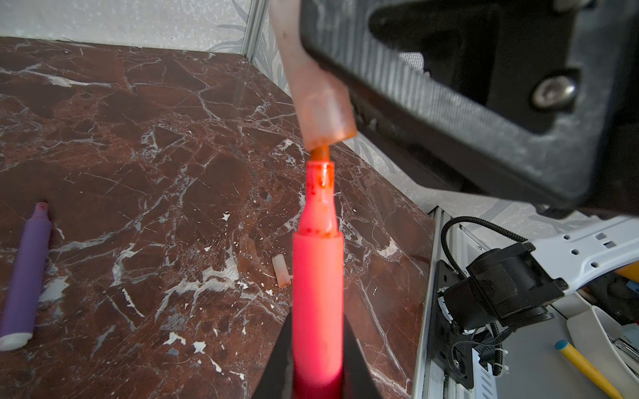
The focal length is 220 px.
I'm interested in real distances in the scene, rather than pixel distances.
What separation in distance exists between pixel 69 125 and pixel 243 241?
0.254m

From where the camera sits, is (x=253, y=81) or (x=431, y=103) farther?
(x=253, y=81)

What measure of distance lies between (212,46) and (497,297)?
0.806 metres

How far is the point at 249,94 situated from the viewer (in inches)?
21.05

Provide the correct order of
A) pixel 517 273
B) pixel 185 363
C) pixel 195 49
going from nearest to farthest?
1. pixel 185 363
2. pixel 517 273
3. pixel 195 49

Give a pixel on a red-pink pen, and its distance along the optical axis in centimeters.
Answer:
[317,293], 6.0 centimeters

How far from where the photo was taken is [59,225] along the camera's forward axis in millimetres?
212

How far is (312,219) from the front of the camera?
61mm

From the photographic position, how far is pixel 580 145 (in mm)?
55

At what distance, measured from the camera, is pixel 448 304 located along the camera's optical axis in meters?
0.359

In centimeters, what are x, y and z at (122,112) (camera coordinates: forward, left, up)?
(32.9, 28.8, 11.8)

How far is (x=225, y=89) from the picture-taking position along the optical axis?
49.9cm

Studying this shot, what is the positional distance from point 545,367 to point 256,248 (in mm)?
554

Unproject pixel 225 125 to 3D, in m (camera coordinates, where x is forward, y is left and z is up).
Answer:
(0.421, 0.175, 0.129)

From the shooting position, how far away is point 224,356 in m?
0.208

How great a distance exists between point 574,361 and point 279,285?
60.6 centimetres

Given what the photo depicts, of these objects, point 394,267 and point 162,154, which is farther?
point 394,267

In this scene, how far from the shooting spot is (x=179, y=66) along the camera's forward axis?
0.471 meters
